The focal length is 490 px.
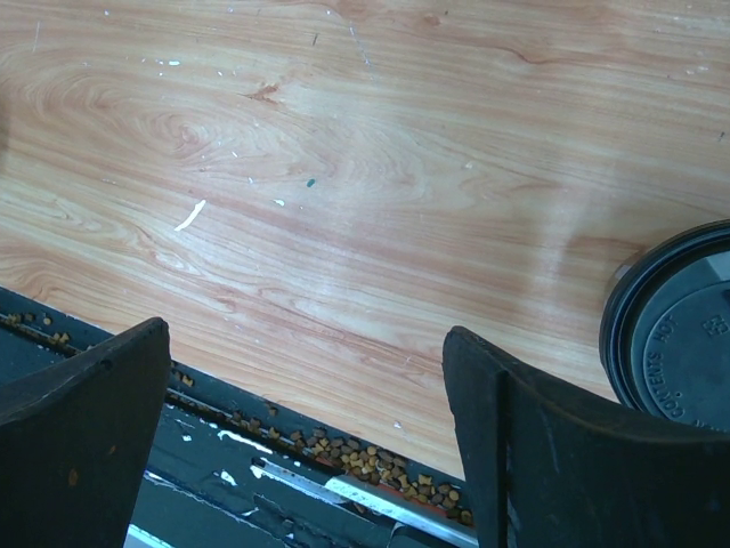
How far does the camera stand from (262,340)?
0.339 meters

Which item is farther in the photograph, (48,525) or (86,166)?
(86,166)

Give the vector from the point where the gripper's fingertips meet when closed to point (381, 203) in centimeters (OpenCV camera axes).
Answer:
(2.8, -6.0, 15.5)

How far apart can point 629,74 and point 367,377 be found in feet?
0.735

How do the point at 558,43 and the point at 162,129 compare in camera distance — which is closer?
the point at 558,43

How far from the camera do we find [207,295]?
13.62 inches

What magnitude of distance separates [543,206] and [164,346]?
0.218 meters

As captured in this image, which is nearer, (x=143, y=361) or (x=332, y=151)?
(x=143, y=361)

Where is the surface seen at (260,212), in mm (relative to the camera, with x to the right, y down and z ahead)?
(-71, -41, 326)

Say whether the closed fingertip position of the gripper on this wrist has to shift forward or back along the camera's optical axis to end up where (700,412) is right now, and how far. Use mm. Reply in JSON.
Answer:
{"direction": "forward", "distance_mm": 30}

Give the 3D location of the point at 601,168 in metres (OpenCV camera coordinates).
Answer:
(0.125, -0.056, 0.269)

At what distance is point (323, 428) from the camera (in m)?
0.357

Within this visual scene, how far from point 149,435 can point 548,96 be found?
254mm

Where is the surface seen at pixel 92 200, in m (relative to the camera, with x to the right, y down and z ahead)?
(-0.212, -0.057, 0.363)

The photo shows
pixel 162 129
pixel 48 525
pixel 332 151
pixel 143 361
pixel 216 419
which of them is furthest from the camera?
pixel 216 419

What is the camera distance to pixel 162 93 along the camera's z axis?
1.096ft

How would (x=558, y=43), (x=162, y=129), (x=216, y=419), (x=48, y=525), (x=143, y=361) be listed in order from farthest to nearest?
(x=216, y=419) → (x=162, y=129) → (x=558, y=43) → (x=143, y=361) → (x=48, y=525)

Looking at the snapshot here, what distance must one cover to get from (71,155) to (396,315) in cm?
28.1

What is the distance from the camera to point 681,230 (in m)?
0.263

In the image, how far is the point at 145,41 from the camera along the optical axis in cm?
33.2

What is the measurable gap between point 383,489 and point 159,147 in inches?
11.46

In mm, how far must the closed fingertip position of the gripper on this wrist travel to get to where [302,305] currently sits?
180

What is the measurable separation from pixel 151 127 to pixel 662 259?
321 millimetres

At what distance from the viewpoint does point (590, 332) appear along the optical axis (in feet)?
0.924

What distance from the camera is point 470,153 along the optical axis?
0.286 m

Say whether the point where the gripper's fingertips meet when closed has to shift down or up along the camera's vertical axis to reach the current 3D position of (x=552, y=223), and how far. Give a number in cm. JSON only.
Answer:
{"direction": "up", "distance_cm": 4.5}

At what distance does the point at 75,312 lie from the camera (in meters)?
0.383
